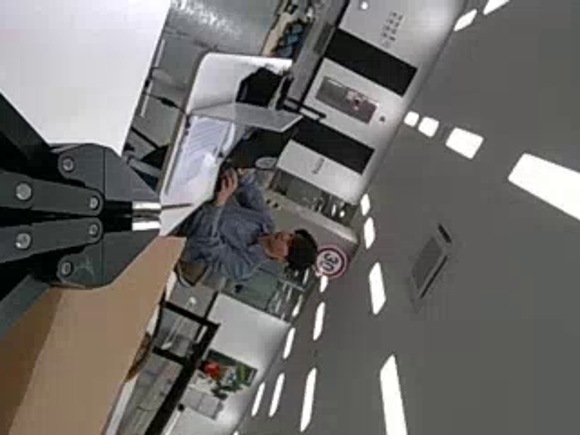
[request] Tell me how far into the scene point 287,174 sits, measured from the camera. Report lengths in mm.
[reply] 10133 mm
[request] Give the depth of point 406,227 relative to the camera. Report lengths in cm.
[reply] 554.8 cm
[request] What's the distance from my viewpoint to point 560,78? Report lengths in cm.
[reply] 327.1 cm
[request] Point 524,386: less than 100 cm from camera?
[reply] nope
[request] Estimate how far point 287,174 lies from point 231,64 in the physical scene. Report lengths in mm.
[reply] 8999 mm
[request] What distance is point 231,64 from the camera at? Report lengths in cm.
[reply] 115.8 cm
